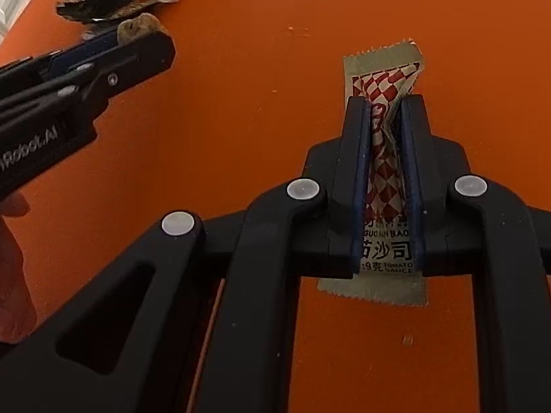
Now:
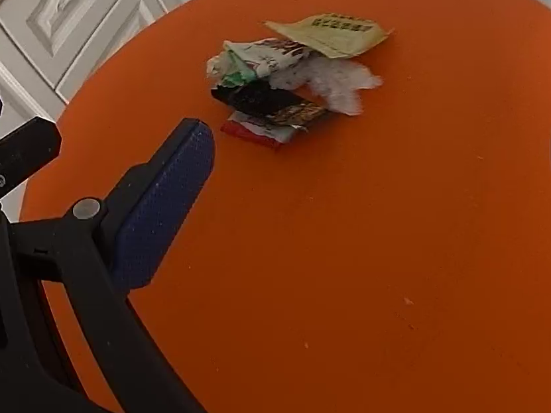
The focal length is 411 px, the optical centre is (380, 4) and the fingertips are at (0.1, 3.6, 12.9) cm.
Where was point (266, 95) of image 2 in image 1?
[101, 2]
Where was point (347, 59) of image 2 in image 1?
out of view
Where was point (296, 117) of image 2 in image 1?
[117, 15]
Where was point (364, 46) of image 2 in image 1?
out of view
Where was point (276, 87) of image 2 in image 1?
out of view
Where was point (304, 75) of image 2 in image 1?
out of view
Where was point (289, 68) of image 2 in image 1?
out of view
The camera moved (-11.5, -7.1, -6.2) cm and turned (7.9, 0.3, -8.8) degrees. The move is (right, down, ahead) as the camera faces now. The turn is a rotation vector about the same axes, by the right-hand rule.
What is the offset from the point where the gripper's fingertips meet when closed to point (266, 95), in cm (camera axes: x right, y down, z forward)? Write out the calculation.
In image 1: (101, 2)
Lens distortion: too large to triangulate
Estimated depth ≈ 31.5 cm
Right of the camera ≈ -9.2 cm
Down from the camera ≈ 7.3 cm
From the fingertips = (right, down, depth) − fingertips = (-9.2, 7.3, 31.5) − (0.1, 3.6, 12.9) = (-9.3, 3.7, 18.6) cm
Would the fingertips close on that exact spot? no
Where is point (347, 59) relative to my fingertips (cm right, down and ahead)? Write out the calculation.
In image 1: out of view, so can't triangulate
Estimated depth ≈ 32.1 cm
Right of the camera = (x − centre x) × depth / focal length = (347 − 380) × 32.1 / 411 = -2.6 cm
Down from the camera = (y − centre y) × depth / focal length = (59 − 4) × 32.1 / 411 = 4.3 cm
From the fingertips = (right, down, depth) − fingertips = (-2.6, 4.3, 32.1) − (0.1, 3.6, 12.9) = (-2.7, 0.7, 19.2) cm
Would the fingertips close on that exact spot? no
